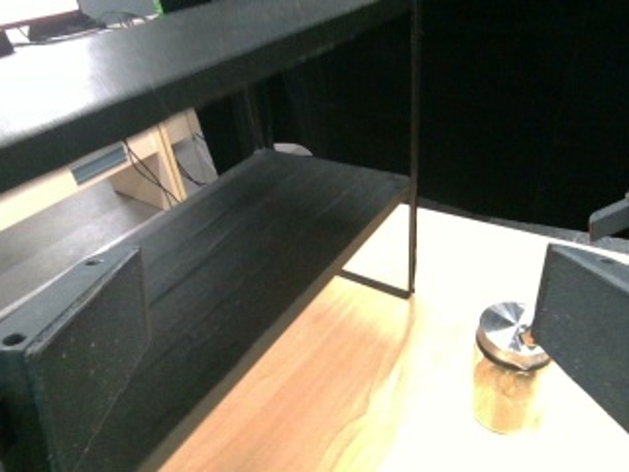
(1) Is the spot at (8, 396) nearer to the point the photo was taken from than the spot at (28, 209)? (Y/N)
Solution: Y
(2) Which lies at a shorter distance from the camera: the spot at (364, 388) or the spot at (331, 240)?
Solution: Going with the spot at (331, 240).
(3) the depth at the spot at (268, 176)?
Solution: The depth is 49.9 cm.
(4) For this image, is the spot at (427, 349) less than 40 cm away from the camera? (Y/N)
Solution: N
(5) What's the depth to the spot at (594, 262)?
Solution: Depth: 8.4 cm.
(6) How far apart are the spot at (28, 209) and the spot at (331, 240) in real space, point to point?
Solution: That's roughly 148.4 cm.
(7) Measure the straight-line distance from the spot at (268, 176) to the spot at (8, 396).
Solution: It comes to 45.2 cm.
